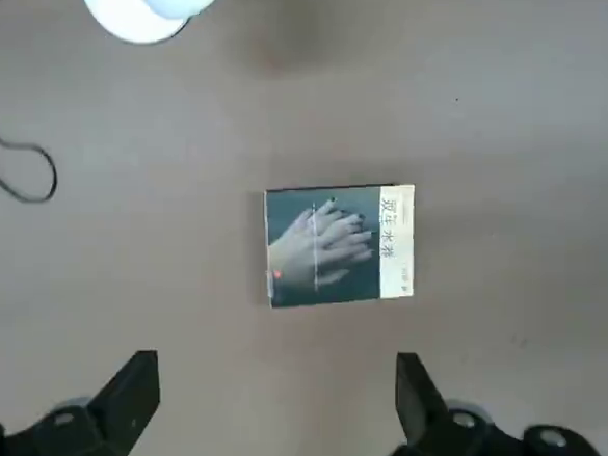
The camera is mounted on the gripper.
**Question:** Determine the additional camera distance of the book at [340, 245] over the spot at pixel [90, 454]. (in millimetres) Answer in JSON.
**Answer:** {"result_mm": 488}

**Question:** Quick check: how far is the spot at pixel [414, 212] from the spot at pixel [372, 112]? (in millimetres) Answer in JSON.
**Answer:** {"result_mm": 155}

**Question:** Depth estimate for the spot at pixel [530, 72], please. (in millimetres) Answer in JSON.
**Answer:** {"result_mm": 564}

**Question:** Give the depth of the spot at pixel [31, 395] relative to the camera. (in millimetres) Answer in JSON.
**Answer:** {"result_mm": 592}

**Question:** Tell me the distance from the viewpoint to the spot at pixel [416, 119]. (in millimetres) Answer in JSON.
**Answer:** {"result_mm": 565}

